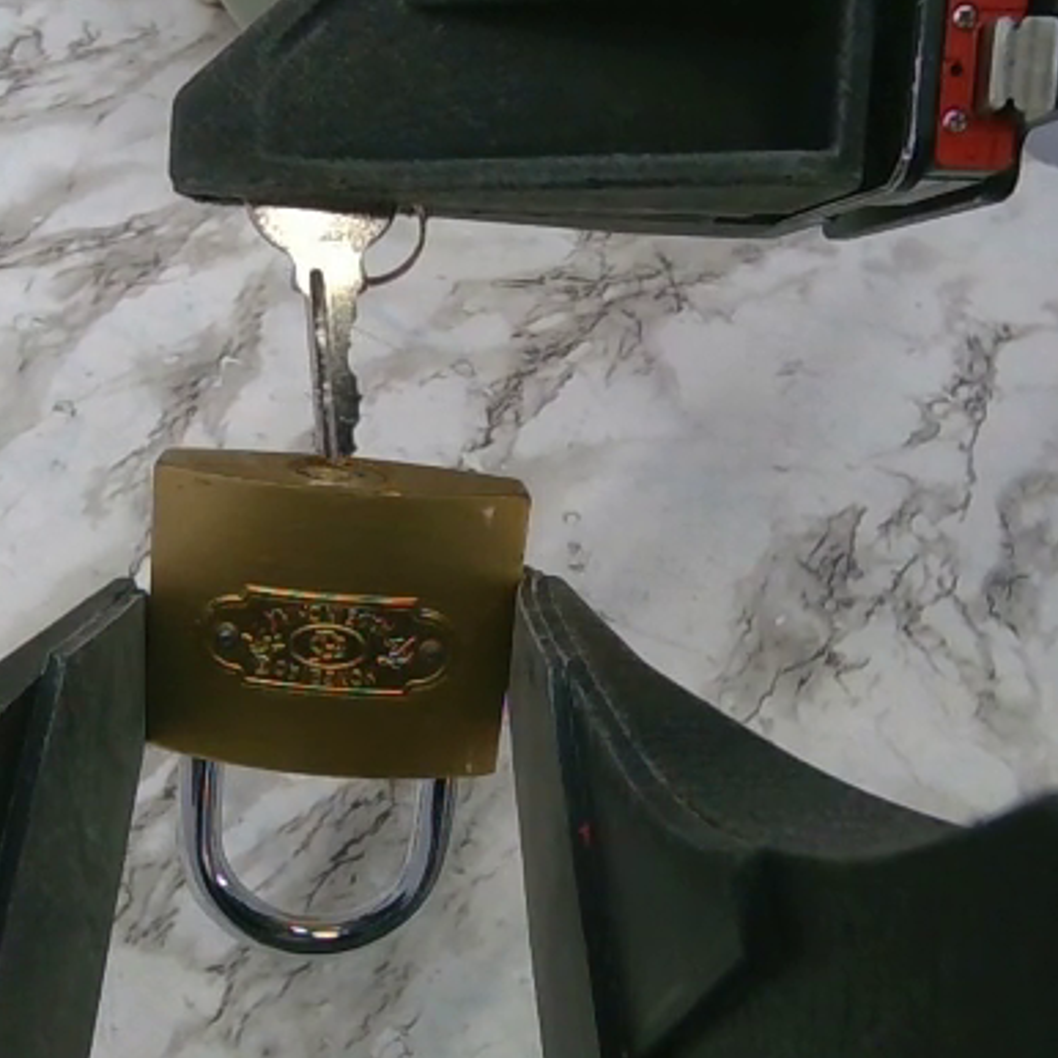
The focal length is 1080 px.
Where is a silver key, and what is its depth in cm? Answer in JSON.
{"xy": [324, 242], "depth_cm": 14.3}
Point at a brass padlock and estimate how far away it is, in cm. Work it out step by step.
Position in the image: (330, 593)
Opposite edges: (317, 771), (344, 460)
Apparent size = sqrt((344 - 317)**2 + (771 - 460)**2) = 312 px
Real size ~ 4.0 cm
Distance from the camera = focal length * real size / apparent size = 1080 * 4.0 / 312 = 13.8 cm
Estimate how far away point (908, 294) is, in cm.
44.3
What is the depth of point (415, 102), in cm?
13.1
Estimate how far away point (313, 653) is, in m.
0.14
